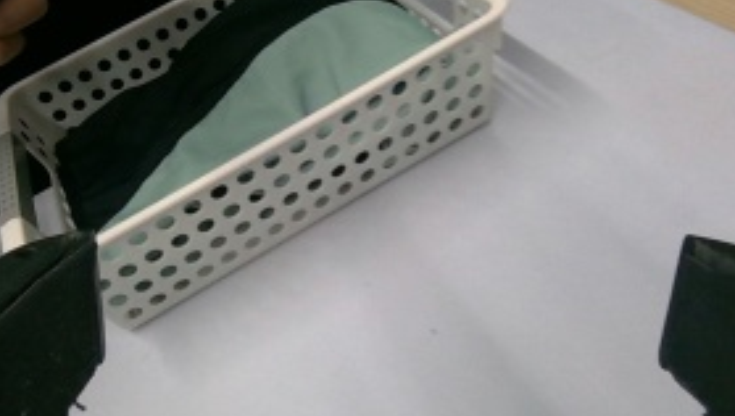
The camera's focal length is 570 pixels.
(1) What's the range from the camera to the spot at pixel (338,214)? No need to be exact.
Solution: 13in.
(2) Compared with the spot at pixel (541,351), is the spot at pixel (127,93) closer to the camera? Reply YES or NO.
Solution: NO.
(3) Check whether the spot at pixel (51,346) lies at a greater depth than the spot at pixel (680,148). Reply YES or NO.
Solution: NO.
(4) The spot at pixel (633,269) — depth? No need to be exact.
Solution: 10in.
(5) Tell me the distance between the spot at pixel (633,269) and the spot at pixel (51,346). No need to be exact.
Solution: 10in.
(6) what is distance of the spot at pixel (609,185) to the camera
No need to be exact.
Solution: 11in.
